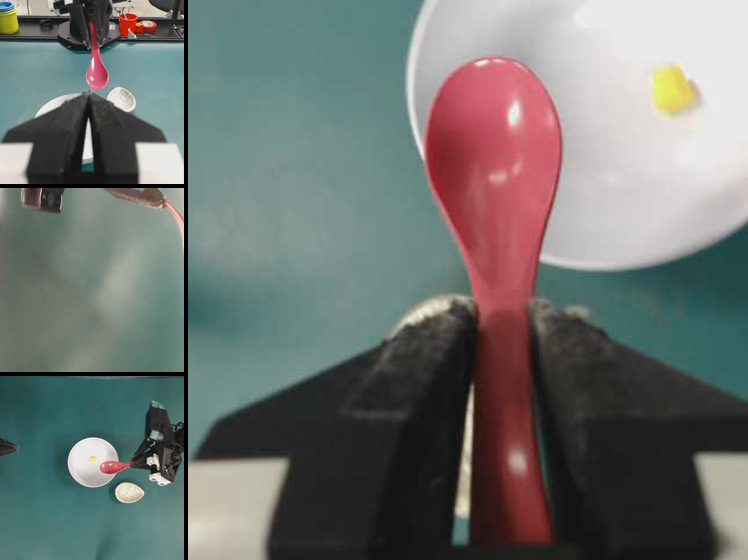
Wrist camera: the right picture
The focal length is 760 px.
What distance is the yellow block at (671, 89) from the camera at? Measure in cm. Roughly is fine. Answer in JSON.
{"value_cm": 30}
